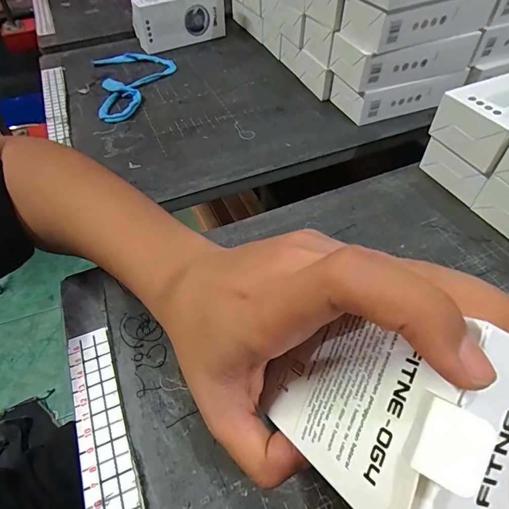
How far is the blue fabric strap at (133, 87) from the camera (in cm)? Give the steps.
Edges: (92, 65), (175, 65)
Actual size ≈ 12.3 cm
Size in pixels = 175 - 92 = 83 px
Focal length ≈ 360 px
Depth = focal length × actual size / size in pixels = 360 × 12.3 / 83 = 53.3 cm
